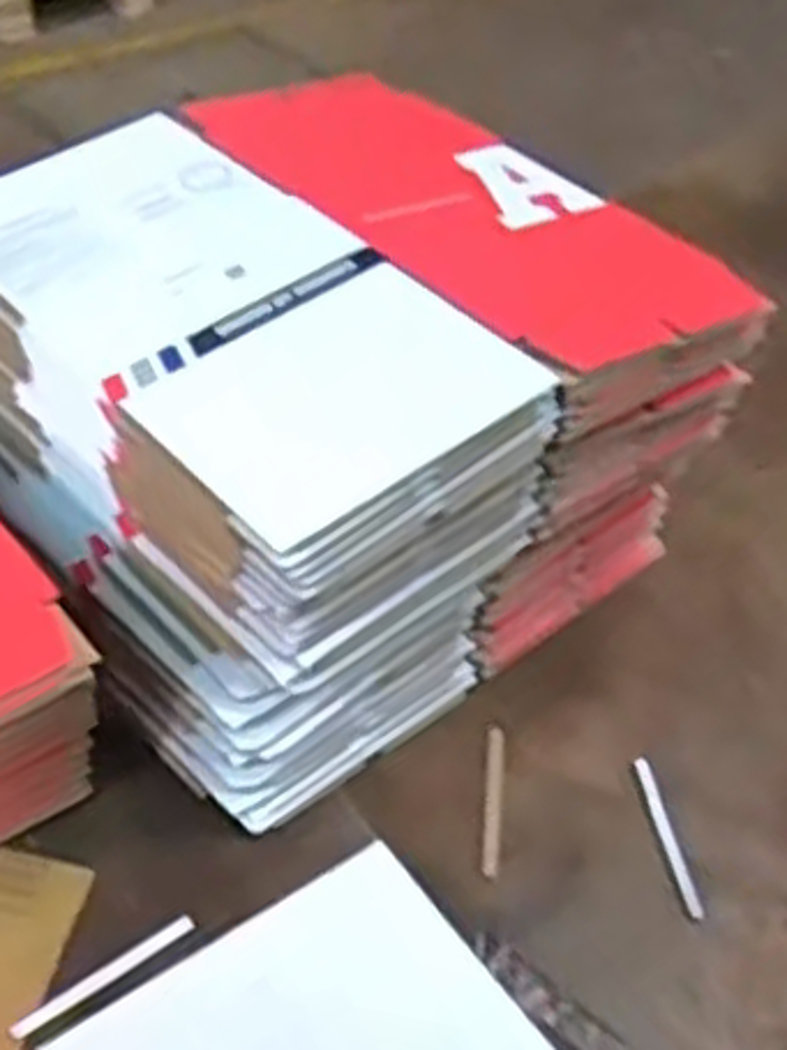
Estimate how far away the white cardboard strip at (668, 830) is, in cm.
71.3
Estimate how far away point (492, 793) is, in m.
0.729
